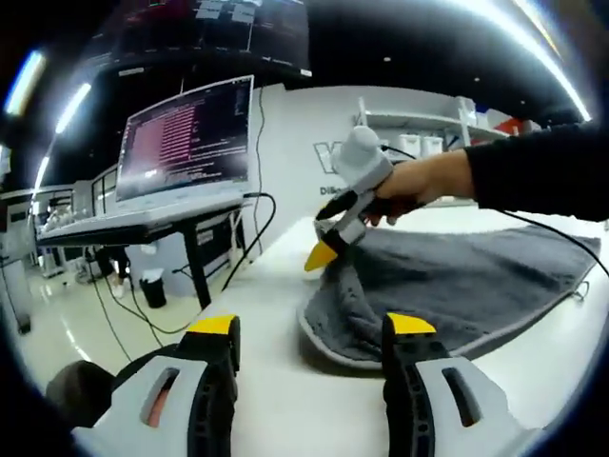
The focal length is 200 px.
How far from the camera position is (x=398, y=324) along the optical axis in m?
0.087

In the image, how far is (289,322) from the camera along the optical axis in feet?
0.582

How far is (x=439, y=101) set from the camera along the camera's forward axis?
2440mm

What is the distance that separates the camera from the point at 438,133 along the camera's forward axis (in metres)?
2.514

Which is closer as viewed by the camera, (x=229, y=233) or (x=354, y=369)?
(x=354, y=369)

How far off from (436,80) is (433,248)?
3.487 metres

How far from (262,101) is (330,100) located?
41.00 inches

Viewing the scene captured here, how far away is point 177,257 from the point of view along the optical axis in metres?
1.732

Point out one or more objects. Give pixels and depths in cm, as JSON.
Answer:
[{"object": "white table", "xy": [266, 286], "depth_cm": 26.5}, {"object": "laptop", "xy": [186, 143], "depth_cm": 30.5}, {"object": "grey towel", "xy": [457, 281], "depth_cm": 19.5}]

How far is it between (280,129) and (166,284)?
2.497 metres

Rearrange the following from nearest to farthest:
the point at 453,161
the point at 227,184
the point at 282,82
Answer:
the point at 453,161, the point at 227,184, the point at 282,82

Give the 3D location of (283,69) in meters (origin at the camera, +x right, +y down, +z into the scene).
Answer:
(-0.057, -0.377, 0.366)

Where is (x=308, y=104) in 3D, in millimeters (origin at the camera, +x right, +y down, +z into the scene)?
(23, -1886, 2656)

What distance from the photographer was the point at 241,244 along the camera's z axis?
2821 millimetres

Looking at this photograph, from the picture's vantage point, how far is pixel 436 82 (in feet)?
6.933

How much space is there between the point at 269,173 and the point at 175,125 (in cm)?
248.2

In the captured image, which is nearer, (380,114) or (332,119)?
(380,114)

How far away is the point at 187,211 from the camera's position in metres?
0.132
